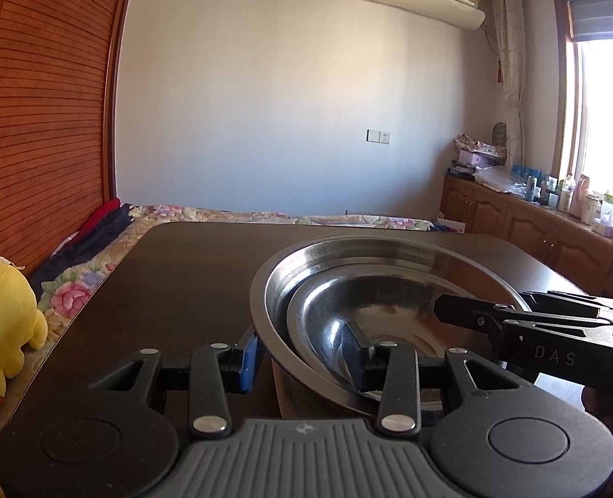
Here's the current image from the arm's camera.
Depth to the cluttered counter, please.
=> 114.3 cm
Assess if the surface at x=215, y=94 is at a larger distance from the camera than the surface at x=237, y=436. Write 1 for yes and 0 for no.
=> 1
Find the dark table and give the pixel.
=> x=183, y=268
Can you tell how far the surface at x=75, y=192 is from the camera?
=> 85.1 cm
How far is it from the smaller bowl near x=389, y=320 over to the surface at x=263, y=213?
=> 127.7 cm
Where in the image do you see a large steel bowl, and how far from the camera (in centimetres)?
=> x=389, y=255, 23.3 cm
